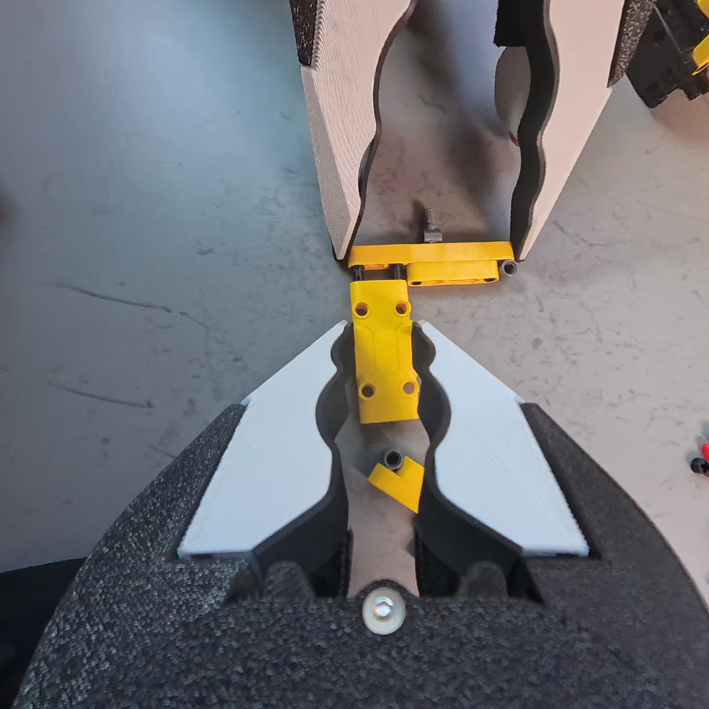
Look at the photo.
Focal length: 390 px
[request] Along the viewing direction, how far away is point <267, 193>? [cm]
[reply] 16.6
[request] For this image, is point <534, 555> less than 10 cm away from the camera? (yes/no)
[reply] yes
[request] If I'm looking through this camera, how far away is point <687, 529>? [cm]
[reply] 15.6
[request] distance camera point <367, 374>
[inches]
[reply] 5.9
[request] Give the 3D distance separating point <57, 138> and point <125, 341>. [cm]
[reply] 8.5
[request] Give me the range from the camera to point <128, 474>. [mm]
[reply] 150
